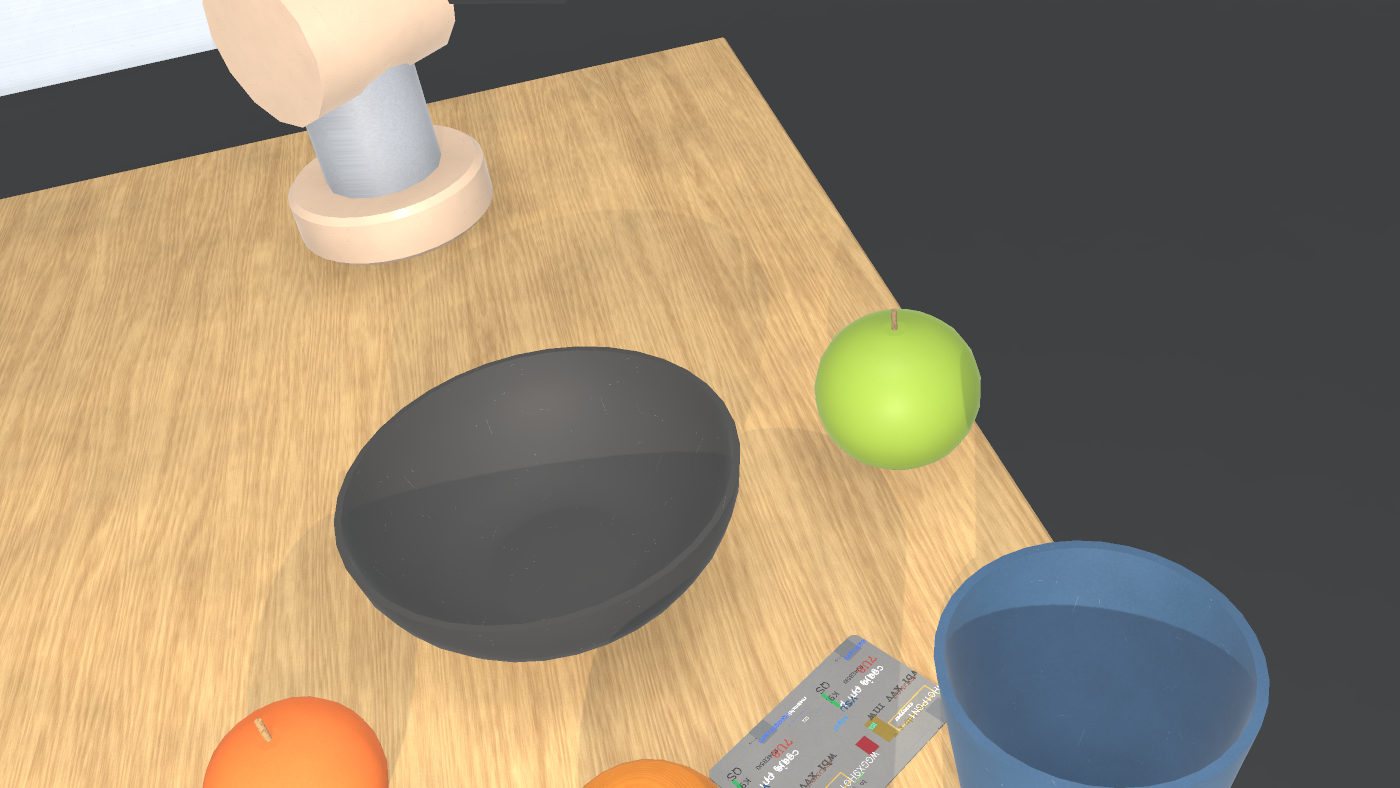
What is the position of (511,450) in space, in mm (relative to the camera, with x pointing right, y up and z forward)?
(-90, -27, 584)

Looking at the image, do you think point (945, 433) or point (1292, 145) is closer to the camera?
point (945, 433)

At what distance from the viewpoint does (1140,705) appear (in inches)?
15.49

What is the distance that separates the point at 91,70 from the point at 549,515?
359.0 cm

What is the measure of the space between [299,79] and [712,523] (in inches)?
15.59

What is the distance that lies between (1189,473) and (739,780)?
4.891 feet

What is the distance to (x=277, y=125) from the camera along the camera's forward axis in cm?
313.6

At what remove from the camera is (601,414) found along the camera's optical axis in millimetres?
583

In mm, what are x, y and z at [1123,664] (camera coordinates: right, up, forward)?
(135, -86, 390)

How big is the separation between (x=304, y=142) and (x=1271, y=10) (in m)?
2.65

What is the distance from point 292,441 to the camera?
64.6 centimetres

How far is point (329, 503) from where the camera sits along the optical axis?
604 millimetres

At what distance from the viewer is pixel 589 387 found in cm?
58.2

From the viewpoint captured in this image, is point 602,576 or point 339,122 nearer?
point 602,576

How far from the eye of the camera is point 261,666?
0.53 meters

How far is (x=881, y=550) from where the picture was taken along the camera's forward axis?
531 mm

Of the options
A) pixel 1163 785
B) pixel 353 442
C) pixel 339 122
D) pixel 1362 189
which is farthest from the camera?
pixel 1362 189
